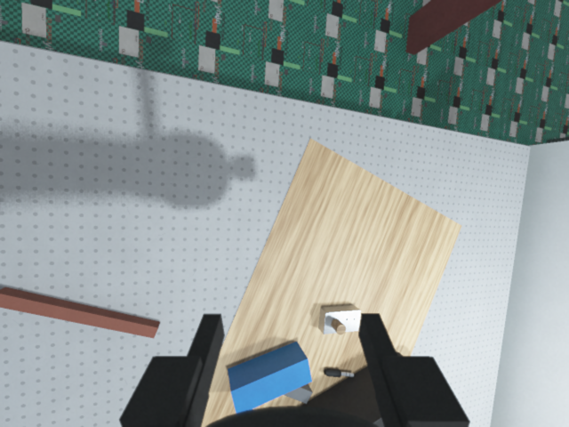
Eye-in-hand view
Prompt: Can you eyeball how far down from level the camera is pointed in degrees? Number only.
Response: 71

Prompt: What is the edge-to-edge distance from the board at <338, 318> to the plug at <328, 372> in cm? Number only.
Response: 7.3

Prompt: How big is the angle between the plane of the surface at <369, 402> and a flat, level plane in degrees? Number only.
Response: 90

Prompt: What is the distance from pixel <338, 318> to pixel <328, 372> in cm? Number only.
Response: 10.1

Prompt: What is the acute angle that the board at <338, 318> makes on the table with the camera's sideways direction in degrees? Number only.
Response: 6

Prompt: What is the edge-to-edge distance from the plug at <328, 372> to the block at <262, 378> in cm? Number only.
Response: 4.9

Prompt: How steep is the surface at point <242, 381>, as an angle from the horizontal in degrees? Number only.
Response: 89

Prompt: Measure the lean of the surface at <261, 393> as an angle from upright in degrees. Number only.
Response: 90

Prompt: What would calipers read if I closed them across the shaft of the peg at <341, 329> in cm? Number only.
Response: 1.7

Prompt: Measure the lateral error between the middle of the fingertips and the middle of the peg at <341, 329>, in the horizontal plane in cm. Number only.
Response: 22.4

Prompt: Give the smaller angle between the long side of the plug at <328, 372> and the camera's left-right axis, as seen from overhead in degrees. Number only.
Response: 19

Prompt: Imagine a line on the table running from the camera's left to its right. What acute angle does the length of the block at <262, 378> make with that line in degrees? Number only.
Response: 11

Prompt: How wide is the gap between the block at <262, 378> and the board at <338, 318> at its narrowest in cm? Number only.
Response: 4.2

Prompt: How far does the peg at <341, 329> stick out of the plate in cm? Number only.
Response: 1.8

